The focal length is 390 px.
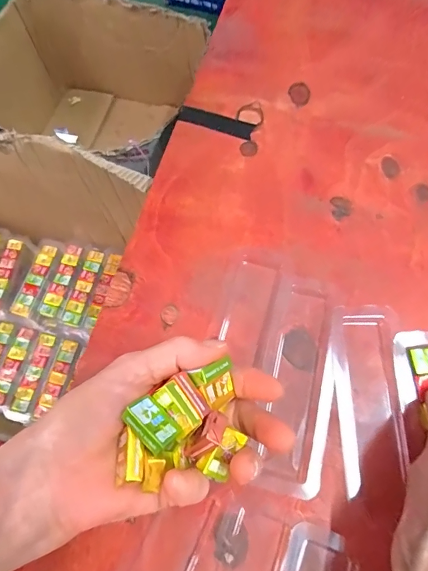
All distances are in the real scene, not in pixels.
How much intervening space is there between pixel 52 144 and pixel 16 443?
1.179 feet

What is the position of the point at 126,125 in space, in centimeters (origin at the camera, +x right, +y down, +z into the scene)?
(-28.1, -51.3, 125.6)

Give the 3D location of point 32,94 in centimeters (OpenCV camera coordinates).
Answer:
(-59.1, -62.2, 127.1)

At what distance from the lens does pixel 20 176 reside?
0.531m

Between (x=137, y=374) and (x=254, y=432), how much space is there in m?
0.067

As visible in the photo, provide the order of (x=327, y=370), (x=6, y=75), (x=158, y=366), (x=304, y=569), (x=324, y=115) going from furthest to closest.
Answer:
1. (x=6, y=75)
2. (x=324, y=115)
3. (x=327, y=370)
4. (x=304, y=569)
5. (x=158, y=366)

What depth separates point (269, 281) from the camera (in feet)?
0.943

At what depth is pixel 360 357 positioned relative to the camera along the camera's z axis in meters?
0.270

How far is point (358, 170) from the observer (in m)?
0.321

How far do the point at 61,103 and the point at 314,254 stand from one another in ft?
4.445

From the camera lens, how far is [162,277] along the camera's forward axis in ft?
0.960

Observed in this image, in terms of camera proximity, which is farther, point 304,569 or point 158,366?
point 304,569

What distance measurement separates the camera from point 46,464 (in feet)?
0.580

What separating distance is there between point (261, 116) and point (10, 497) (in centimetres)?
32.7

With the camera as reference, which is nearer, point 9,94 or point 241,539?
point 241,539

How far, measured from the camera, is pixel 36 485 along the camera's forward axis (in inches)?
6.88

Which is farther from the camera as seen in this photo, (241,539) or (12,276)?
(12,276)

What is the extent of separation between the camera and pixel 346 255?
0.964 ft

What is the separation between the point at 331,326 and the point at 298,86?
22.8cm

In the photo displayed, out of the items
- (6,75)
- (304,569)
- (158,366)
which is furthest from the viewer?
(6,75)

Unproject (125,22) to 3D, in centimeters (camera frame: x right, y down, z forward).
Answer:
(-24.8, -74.2, 109.8)

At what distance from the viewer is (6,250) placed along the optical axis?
25.13 inches

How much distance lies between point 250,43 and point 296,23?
0.052m
